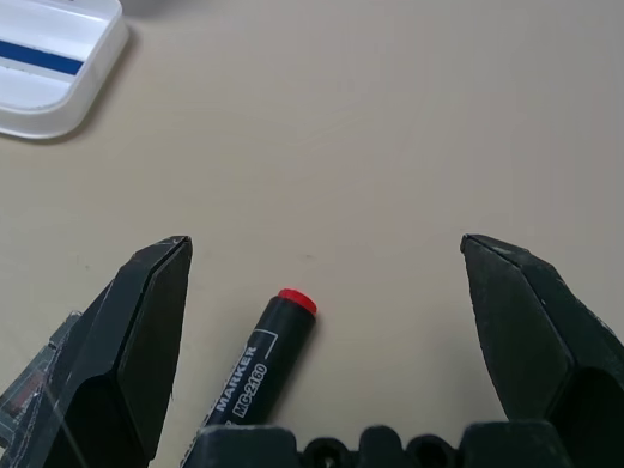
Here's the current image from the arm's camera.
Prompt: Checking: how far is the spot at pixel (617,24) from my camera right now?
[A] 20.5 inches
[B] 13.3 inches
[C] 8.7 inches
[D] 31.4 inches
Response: [B]

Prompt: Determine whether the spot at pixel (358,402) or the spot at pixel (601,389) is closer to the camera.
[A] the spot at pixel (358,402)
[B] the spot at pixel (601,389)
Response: [B]

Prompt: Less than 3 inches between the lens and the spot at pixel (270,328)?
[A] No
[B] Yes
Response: [A]

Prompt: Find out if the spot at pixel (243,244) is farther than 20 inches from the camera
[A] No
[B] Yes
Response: [A]

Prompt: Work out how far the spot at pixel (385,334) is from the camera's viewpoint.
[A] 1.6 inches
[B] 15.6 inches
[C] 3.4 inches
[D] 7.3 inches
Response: [D]

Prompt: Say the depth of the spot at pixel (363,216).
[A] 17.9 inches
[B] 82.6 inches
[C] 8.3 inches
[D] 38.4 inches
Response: [C]

